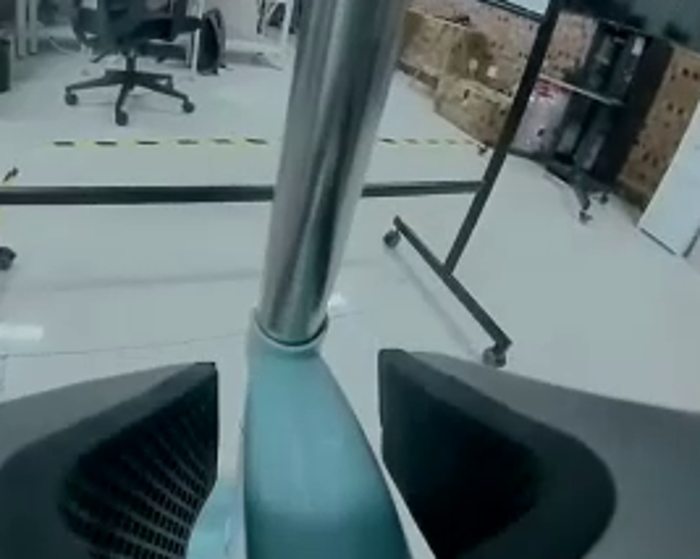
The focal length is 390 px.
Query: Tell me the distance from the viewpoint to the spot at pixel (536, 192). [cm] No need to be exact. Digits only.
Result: 209
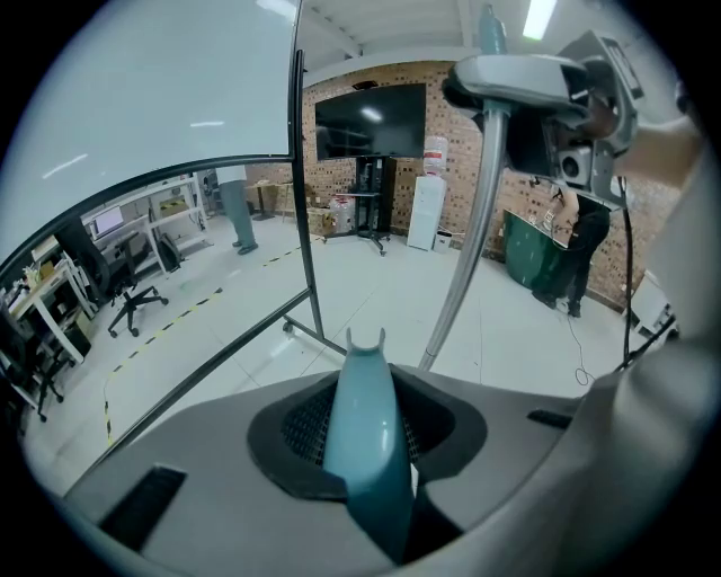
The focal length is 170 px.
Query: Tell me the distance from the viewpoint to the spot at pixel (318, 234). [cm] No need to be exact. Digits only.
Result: 226
